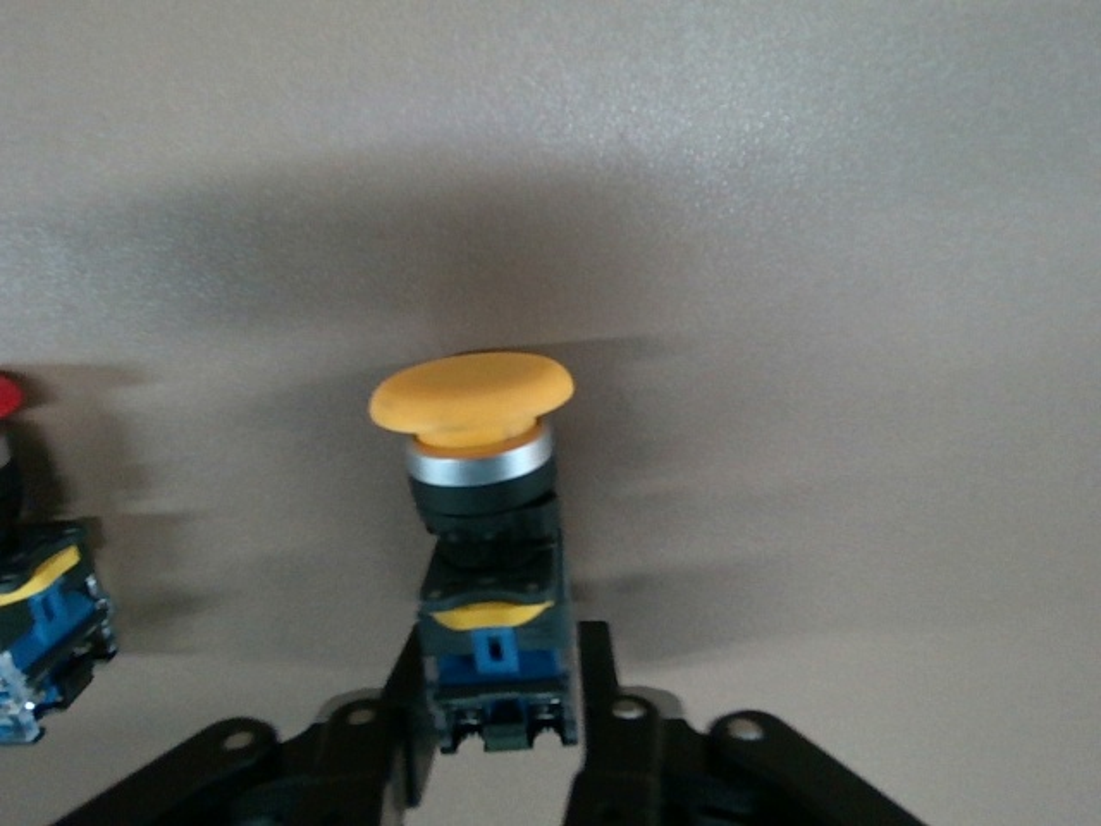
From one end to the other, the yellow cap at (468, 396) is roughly 4.0 cm.
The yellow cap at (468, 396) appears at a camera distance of 12.3 cm.
